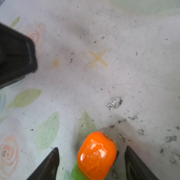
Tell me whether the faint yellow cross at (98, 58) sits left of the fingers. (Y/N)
N
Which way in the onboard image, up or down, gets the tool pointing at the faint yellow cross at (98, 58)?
Up
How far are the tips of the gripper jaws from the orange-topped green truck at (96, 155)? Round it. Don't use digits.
One inch
